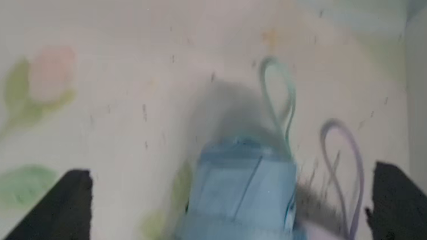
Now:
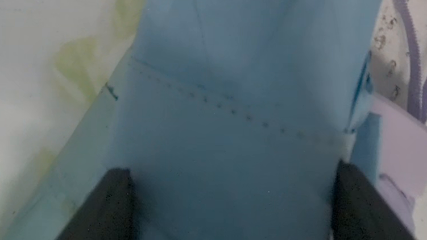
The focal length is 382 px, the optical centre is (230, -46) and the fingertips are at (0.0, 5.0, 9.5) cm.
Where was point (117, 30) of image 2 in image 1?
[173, 204]
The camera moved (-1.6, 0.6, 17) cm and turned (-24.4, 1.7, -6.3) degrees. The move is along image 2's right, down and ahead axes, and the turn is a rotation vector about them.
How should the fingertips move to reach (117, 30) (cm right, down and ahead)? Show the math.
Same point in image 1: (173, 204)
Lens distortion: small, but non-square pixels can throw off triangulation
Depth ≈ 15.8 cm
Right of the camera ≈ -4.6 cm
Down from the camera ≈ 2.9 cm
From the fingertips = (right, down, depth) − fingertips = (-4.6, 2.9, 15.8) − (0.0, 5.0, 9.5) = (-4.6, -2.1, 6.3) cm
Between the fingers? no
